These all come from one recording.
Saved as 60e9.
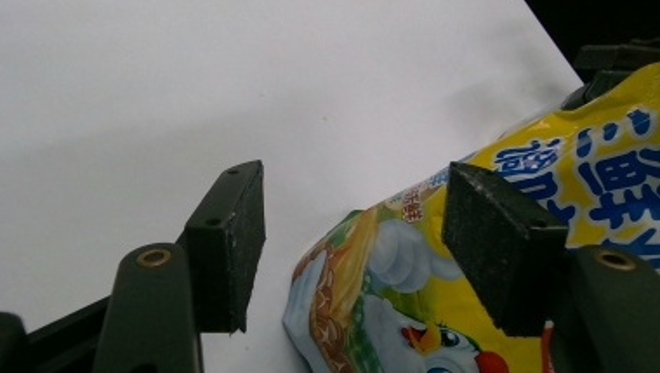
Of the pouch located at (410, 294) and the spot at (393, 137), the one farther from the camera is the spot at (393, 137).
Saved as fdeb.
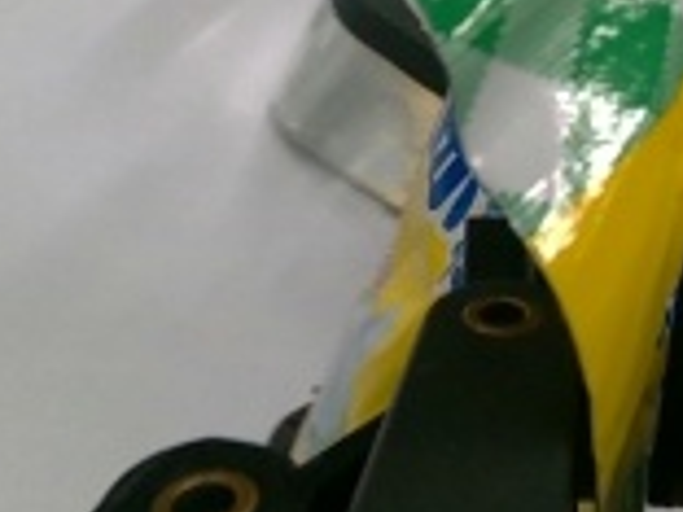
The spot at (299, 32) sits three hundred sixty-three millimetres from the camera.
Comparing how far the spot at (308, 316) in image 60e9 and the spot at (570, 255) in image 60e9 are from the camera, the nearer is the spot at (570, 255) in image 60e9.
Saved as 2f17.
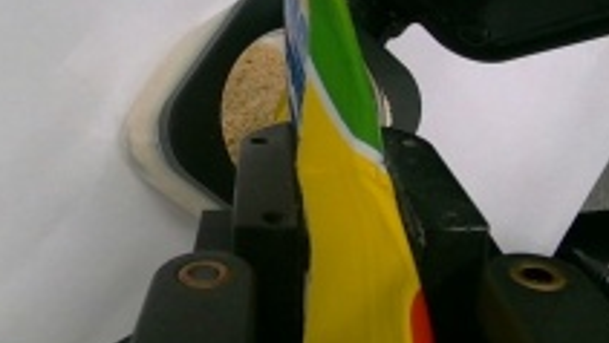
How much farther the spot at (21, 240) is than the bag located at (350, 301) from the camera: one hundred fifty-seven millimetres.
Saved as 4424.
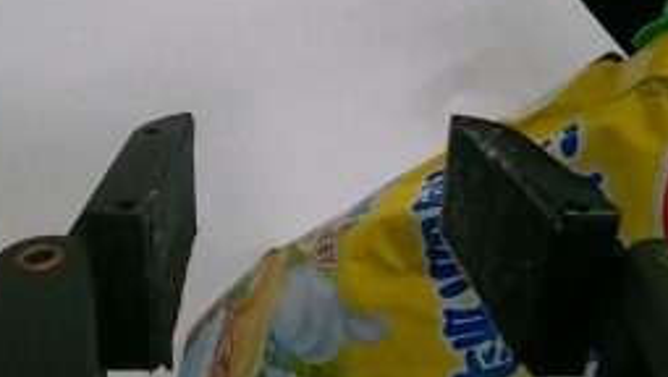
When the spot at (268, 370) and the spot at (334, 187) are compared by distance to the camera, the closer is the spot at (268, 370).
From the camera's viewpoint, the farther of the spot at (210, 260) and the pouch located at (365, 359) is the spot at (210, 260).
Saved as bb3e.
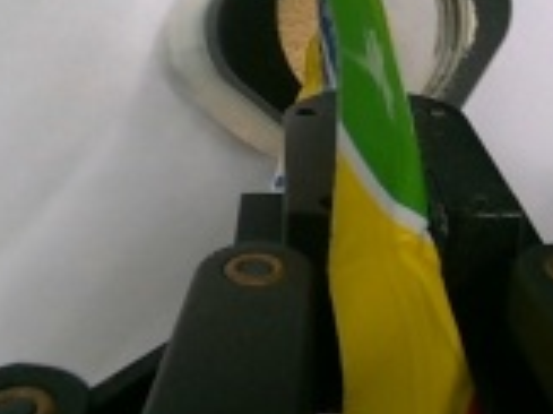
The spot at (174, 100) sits two hundred fifty-nine millimetres from the camera.
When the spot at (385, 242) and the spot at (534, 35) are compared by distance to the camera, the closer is the spot at (385, 242).
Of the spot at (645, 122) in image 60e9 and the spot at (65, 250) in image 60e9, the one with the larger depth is the spot at (65, 250) in image 60e9.
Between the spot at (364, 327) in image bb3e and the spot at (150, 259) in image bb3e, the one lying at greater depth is the spot at (150, 259) in image bb3e.
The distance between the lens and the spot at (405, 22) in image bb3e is two hundred six millimetres.
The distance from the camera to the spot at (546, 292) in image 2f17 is seventy-three millimetres.
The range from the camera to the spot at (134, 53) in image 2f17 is two hundred fifty-three millimetres.
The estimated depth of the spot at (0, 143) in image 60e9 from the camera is one hundred forty-nine millimetres.
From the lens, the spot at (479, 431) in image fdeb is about sixty-five millimetres away.
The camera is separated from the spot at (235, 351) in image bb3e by sixty-seven millimetres.
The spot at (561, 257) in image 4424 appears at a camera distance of seventy-seven millimetres.
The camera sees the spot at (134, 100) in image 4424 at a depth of two hundred forty-seven millimetres.
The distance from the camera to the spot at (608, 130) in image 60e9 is one hundred twelve millimetres.
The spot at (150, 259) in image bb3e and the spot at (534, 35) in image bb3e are one hundred eighty-five millimetres apart.
